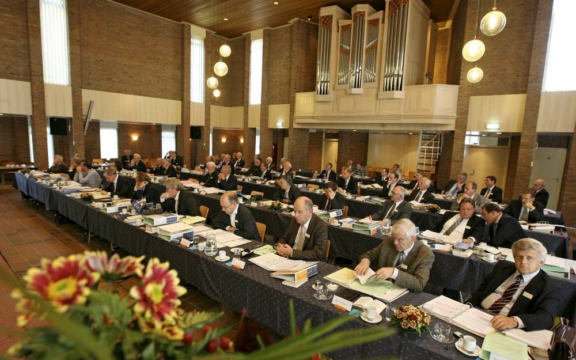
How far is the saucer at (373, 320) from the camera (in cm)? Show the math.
Endpoints: (359, 317), (382, 319)
Actual span ~ 16.5 cm
Apparent span = sqrt((382 - 359)**2 + (319 - 317)**2) = 23 px
Focal length ~ 320 px
Depth = focal length * actual span / apparent span = 320 * 16.5 / 23 = 229.6 cm
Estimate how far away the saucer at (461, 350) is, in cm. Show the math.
Endpoints: (454, 344), (480, 353)
Actual span ~ 17.9 cm
Apparent span = sqrt((480 - 454)**2 + (353 - 344)**2) = 28 px
Depth = focal length * actual span / apparent span = 320 * 17.9 / 28 = 204.6 cm
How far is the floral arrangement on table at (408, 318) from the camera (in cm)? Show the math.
Endpoints: (391, 320), (431, 320)
Actual span ~ 26.9 cm
Apparent span = 431 - 391 = 40 px
Depth = focal length * actual span / apparent span = 320 * 26.9 / 40 = 215.2 cm
